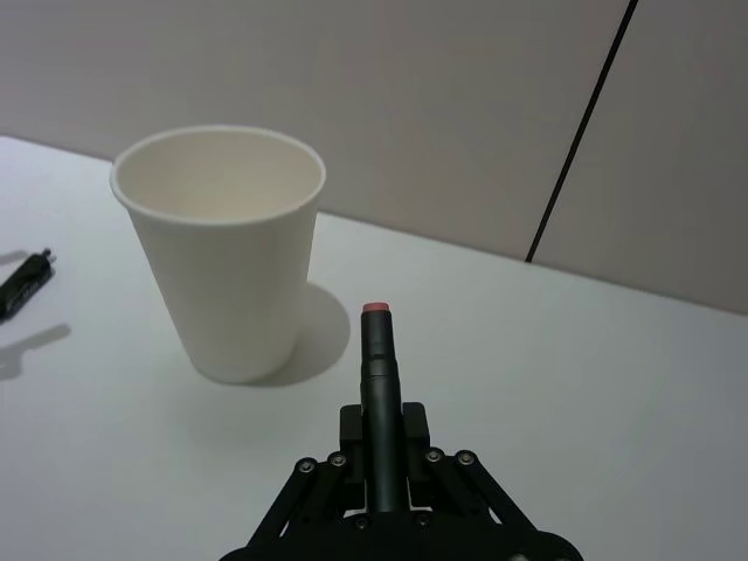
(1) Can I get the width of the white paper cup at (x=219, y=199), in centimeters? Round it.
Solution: 8 cm
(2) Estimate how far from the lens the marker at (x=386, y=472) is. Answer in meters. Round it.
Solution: 0.14 m
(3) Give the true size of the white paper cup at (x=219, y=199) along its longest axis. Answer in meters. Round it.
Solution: 0.12 m
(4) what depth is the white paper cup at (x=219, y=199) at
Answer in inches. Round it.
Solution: 9 in
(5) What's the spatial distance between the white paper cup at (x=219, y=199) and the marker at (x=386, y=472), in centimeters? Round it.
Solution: 16 cm
